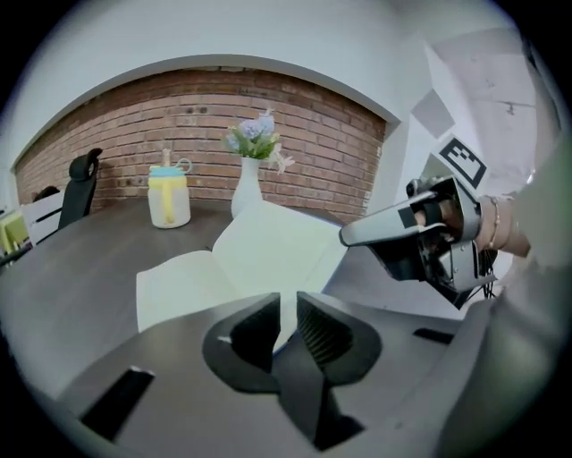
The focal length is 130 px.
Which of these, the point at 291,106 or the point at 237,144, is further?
the point at 291,106

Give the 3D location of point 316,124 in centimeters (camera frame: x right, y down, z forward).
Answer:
(15.8, -54.7, 60.0)

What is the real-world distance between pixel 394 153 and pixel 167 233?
1144 millimetres

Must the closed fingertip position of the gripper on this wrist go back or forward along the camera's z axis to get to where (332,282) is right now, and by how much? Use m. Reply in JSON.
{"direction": "forward", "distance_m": 0.131}

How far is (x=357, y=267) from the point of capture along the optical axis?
0.29m

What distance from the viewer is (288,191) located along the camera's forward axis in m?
0.72

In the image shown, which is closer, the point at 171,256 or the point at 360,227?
the point at 360,227

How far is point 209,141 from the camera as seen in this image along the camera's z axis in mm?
529

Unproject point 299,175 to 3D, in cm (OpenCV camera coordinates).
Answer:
(7.0, -28.3, 69.5)

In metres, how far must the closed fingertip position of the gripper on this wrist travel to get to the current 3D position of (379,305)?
0.20

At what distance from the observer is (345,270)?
0.28 metres

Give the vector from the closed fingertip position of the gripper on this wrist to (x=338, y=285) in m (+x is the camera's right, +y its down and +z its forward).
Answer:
(0.088, 0.054, 0.122)

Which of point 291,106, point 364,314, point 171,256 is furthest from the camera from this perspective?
point 291,106

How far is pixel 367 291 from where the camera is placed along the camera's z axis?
0.739 feet

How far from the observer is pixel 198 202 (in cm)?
56.5

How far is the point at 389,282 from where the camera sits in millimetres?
254

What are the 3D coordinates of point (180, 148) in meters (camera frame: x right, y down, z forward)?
(-0.520, -0.395, 0.502)

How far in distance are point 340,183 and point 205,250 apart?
77.6 cm

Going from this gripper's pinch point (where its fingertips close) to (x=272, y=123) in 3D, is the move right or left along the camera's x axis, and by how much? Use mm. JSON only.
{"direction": "left", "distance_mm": 43}

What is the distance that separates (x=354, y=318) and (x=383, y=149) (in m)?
1.06

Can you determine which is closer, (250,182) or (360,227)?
(360,227)

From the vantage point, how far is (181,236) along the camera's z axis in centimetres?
29.0

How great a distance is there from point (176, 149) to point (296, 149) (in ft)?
2.00

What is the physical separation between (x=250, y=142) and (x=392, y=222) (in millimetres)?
341

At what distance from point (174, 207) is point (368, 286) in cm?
49.2

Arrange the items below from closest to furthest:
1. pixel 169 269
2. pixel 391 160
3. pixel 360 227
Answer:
pixel 360 227 < pixel 169 269 < pixel 391 160

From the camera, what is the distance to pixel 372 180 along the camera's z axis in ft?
2.62
